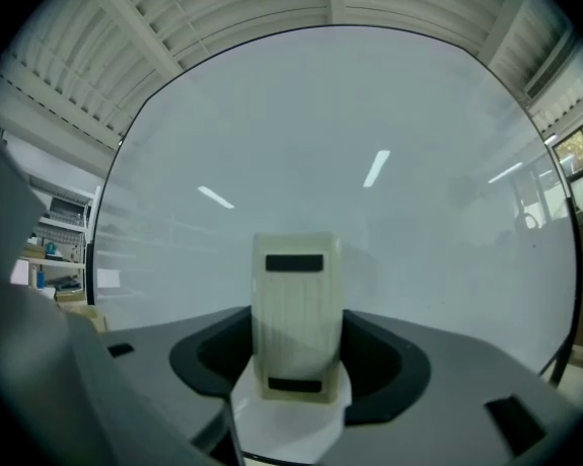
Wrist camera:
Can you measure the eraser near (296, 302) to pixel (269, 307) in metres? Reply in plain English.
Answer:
My estimate is 0.018 metres.
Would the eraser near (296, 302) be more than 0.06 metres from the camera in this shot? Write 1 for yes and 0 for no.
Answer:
1
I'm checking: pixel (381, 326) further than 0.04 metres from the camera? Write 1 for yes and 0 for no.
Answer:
1
